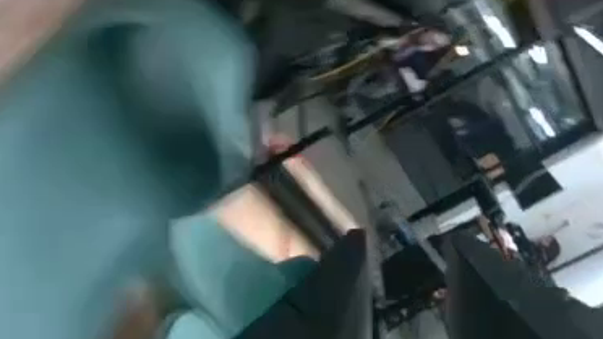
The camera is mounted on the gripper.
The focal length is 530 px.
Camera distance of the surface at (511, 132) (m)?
4.607 m

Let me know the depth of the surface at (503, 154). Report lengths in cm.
452.5 cm

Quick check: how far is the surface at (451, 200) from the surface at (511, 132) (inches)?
33.5 in

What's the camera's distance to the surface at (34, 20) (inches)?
17.8 in

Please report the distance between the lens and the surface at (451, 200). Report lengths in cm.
452.9 cm

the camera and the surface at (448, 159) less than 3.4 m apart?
no

